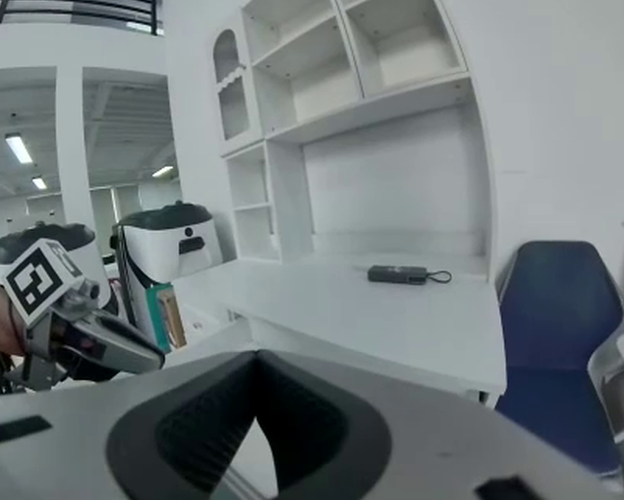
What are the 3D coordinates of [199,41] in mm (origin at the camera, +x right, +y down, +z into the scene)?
(-757, -1579, 1219)

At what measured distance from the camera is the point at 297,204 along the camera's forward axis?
1.05 metres

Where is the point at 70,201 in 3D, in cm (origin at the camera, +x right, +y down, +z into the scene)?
(-169.6, -32.4, 108.1)

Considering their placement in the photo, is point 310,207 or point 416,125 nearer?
point 416,125

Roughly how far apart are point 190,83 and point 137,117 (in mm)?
1958

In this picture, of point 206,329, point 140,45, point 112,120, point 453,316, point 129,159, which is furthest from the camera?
point 129,159

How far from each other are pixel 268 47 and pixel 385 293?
44.63 inches

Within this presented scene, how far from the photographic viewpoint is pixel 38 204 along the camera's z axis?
330.2cm

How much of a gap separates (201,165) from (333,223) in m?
1.15

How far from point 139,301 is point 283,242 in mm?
914

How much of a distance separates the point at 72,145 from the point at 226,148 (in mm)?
1366

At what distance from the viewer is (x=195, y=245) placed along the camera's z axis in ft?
4.01

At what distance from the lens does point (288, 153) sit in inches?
38.53

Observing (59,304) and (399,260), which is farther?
(399,260)

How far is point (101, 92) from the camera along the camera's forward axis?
1451 millimetres

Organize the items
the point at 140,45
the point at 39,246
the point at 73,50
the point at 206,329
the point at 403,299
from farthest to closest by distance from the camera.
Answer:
the point at 140,45, the point at 73,50, the point at 206,329, the point at 403,299, the point at 39,246

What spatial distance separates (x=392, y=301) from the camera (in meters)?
0.58

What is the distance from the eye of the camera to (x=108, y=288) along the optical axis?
2.816 feet

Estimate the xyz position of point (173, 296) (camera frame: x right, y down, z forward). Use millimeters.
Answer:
(-590, 216, 887)

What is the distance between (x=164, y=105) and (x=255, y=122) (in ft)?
8.98

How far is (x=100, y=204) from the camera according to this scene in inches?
159.96

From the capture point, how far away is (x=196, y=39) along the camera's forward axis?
123.2cm

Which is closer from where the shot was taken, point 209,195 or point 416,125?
point 416,125
